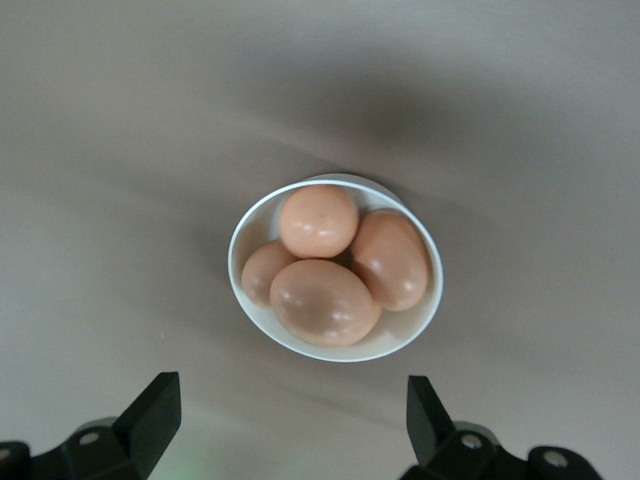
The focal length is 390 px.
- how far away is point <384, 210> from the camera in this shot
No need to be exact. Reply in plain English.
- The camera is 22 centimetres from point <384, 210>.
- Point <530, 69> from point <253, 141>, distance? No need to be exact. Reply in plain English.
- ~15 centimetres
- Find the bowl. Give the pixel, then the depth in centimetres.
- <410, 335>, 22 centimetres
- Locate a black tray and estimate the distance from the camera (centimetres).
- I can't spot any black tray.
